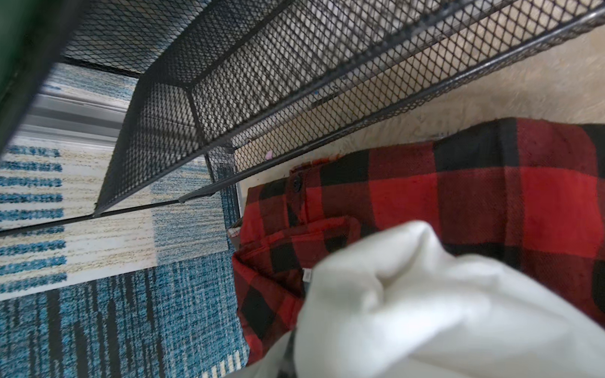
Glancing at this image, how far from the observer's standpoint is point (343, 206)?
6.78 inches

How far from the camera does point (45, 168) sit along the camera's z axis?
268mm

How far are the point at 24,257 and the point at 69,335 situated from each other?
8.0cm

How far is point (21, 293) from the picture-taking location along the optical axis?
0.773ft

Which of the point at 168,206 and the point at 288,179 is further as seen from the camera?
the point at 168,206

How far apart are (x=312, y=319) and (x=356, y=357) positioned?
0.02 meters

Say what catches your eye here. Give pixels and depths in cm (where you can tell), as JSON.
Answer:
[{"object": "black mesh rack", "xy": [314, 71]}, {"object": "red-and-black plaid shirt", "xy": [509, 192], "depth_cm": 12.3}, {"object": "white shirt", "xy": [451, 324]}]

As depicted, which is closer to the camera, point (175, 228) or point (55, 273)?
point (55, 273)

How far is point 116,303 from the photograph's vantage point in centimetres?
28.5

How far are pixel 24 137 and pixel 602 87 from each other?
0.48m

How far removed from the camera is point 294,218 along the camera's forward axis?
0.20m

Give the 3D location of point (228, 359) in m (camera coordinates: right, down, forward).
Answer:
(-0.106, 0.231, 0.365)

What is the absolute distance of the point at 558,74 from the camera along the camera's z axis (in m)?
0.17

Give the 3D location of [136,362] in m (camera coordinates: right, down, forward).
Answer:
(-0.183, 0.181, 0.286)

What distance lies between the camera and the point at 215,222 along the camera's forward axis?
402 millimetres

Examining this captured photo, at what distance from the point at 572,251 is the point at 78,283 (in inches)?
15.35

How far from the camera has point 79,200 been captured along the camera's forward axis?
0.928 feet

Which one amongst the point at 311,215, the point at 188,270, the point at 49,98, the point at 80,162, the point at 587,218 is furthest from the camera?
the point at 188,270
